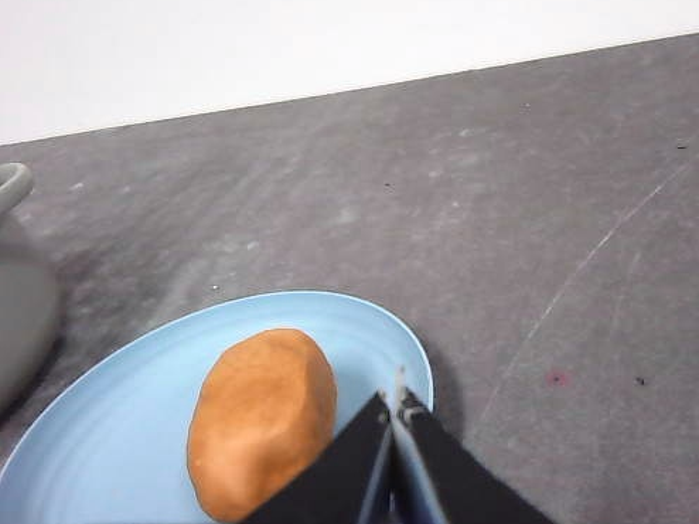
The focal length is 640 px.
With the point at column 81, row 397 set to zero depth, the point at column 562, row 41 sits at 36.0 centimeters.
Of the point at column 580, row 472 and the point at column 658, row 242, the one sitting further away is the point at column 658, row 242.
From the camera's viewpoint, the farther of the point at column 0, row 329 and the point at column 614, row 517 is the point at column 0, row 329.
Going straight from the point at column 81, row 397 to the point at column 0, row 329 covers 5.9 centimeters.
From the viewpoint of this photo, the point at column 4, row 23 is 83.8 centimeters away.
